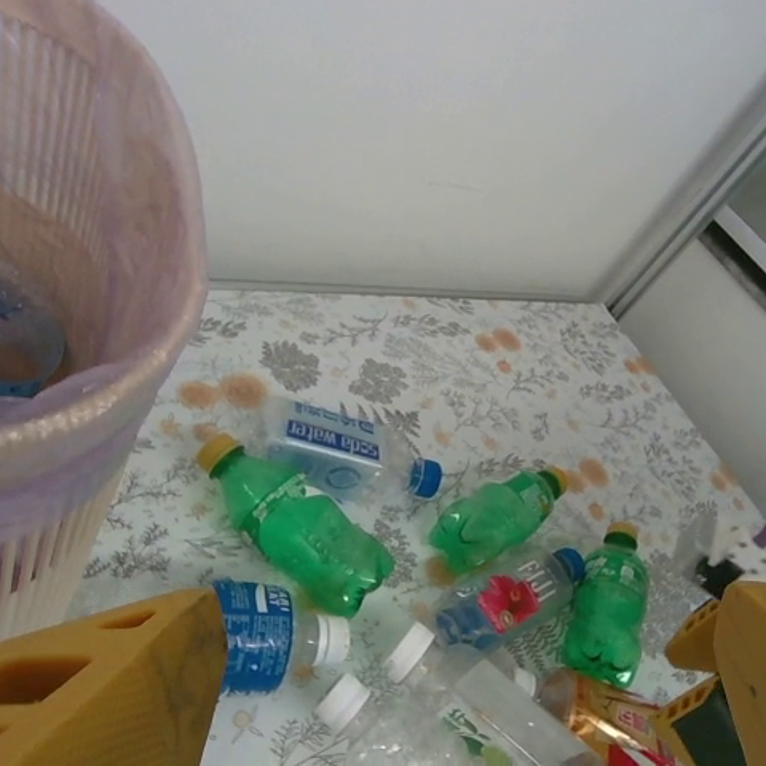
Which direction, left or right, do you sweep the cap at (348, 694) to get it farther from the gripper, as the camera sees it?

left

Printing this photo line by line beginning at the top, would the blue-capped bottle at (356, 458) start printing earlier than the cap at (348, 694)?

yes

